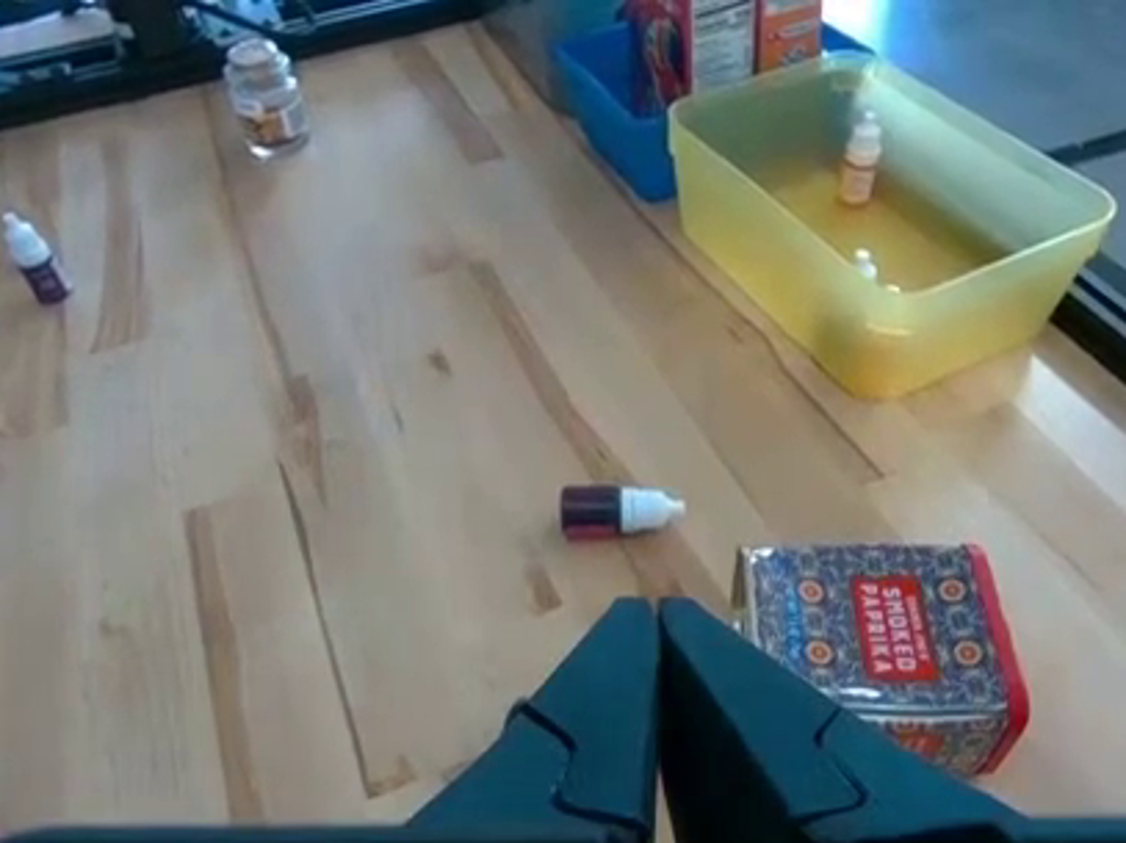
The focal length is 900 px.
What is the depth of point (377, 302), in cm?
46.8
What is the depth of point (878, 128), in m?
0.464
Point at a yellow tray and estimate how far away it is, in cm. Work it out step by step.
Position in the image: (980, 225)
Endpoints: (670, 112), (1041, 327)
Size in the image = √((1041 − 670)² + (327 − 112)²) = 429 px
True size ≈ 20.5 cm
Depth = focal length × true size ÷ size in the image = 900 × 20.5 ÷ 429 = 43.0 cm
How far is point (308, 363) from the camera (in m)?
0.441
